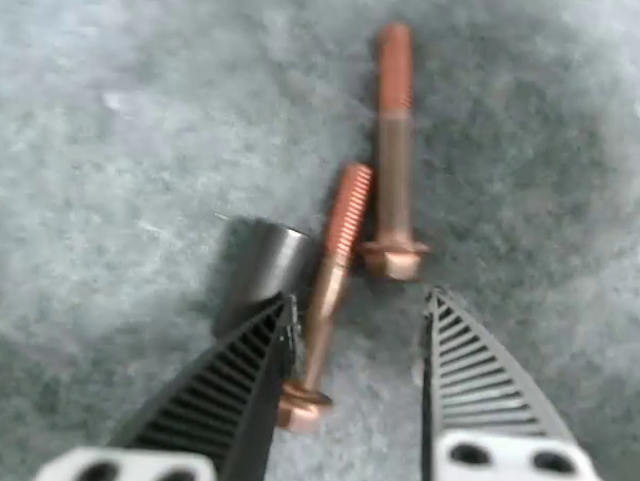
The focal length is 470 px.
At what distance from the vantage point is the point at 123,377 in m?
0.13

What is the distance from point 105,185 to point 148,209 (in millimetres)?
14

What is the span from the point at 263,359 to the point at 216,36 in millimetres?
93

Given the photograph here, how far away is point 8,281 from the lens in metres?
0.13

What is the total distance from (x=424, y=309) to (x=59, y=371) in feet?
0.34

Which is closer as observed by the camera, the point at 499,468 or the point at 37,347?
the point at 499,468

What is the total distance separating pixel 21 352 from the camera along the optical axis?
133 millimetres

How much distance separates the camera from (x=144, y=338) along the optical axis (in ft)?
0.44

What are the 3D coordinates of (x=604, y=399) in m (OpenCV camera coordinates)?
(0.082, 0.046, 0.136)

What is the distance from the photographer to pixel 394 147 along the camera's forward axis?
0.13 meters

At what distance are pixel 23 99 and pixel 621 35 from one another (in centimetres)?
17.6

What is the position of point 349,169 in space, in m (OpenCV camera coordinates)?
(0.008, -0.020, 0.135)

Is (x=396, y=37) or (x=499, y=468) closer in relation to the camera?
(x=499, y=468)

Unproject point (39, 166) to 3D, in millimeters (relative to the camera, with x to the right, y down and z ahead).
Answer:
(-80, -21, 136)

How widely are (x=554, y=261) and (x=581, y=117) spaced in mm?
43

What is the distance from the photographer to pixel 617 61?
141mm

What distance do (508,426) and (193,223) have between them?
96 mm

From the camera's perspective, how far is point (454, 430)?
7.9 cm

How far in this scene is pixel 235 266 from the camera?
0.447ft

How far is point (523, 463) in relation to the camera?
0.07m
